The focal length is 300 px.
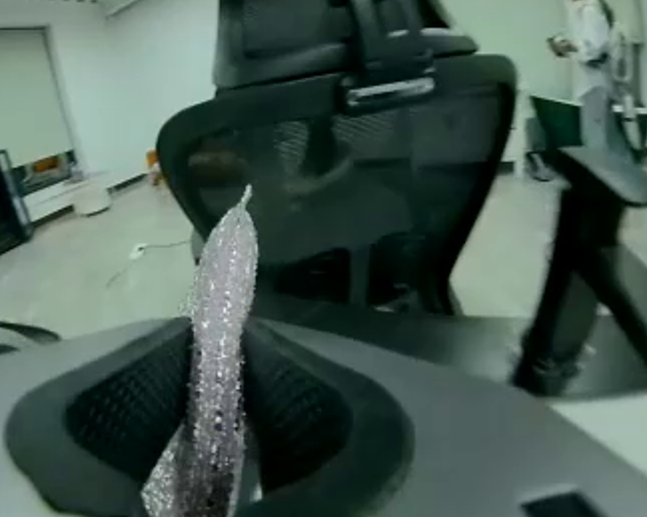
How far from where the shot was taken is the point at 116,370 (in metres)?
0.061

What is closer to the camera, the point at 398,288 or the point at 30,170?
the point at 398,288

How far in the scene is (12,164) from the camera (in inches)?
84.68

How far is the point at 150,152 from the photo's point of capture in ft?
11.166

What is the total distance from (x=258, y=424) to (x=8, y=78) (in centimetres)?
433.8

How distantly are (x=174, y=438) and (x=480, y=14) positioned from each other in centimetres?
360.3

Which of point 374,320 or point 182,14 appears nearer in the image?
point 374,320

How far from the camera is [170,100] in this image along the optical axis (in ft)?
10.839

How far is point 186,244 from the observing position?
2.151m

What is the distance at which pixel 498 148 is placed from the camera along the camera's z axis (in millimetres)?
447

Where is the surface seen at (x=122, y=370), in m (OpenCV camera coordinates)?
(-0.045, 0.030, 0.063)

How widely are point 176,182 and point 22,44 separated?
14.015 feet

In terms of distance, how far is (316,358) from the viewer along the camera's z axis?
0.083m

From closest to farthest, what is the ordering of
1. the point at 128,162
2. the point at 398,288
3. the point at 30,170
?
the point at 398,288, the point at 30,170, the point at 128,162

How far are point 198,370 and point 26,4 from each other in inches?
181.22

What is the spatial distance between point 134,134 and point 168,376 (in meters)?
4.870

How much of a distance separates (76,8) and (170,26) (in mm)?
1462

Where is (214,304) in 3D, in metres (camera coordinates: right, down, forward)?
(-0.036, 0.017, 0.101)

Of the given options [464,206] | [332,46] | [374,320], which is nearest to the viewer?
[332,46]

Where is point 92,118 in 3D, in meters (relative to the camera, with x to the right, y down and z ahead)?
(-3.052, -1.788, 2.929)

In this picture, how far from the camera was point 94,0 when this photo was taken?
2.307m

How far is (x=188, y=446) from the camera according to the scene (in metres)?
0.096

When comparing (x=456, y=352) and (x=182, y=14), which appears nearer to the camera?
(x=456, y=352)
